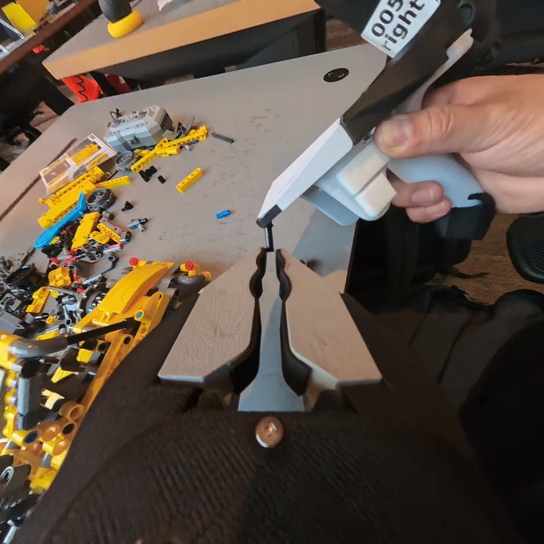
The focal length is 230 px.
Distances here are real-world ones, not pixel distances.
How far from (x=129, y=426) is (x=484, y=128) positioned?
190 mm

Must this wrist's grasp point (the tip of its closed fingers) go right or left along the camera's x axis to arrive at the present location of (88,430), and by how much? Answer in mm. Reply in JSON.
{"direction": "left", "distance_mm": 43}

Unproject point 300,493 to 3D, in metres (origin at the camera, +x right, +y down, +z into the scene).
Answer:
(0.005, 0.040, 0.042)

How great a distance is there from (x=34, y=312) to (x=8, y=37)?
2.11 m

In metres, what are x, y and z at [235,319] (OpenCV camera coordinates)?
(-0.013, 0.017, 0.083)

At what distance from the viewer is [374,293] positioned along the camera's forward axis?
1.045 feet

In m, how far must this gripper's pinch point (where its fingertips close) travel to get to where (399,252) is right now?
0.45

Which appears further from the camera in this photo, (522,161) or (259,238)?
(259,238)

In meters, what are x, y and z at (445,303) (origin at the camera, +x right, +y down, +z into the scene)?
(0.201, 0.037, 0.264)

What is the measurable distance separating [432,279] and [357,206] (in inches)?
32.62

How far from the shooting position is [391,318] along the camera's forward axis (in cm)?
25.9

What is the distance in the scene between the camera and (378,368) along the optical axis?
0.219ft

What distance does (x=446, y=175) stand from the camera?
0.15 meters

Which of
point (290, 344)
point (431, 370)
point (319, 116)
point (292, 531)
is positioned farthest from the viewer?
point (319, 116)

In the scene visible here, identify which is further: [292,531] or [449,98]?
[449,98]

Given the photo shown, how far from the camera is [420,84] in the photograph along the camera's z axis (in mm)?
112

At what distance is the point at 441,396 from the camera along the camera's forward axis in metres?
0.06

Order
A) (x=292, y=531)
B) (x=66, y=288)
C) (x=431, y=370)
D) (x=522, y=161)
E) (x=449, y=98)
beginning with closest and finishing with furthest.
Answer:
(x=292, y=531) → (x=522, y=161) → (x=449, y=98) → (x=431, y=370) → (x=66, y=288)

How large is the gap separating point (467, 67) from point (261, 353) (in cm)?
23.3

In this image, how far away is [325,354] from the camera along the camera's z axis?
2.78 inches

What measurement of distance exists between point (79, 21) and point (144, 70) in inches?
69.08

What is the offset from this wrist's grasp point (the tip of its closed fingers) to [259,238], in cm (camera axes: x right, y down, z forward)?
(-1.2, -1.8, 7.3)

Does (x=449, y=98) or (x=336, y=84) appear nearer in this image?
(x=449, y=98)

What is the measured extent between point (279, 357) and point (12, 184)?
655mm

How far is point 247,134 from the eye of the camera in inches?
12.45

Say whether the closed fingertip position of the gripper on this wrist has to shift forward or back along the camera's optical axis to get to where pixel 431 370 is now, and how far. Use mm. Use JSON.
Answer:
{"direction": "forward", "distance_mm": 58}

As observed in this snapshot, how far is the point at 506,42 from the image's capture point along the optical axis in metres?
0.61
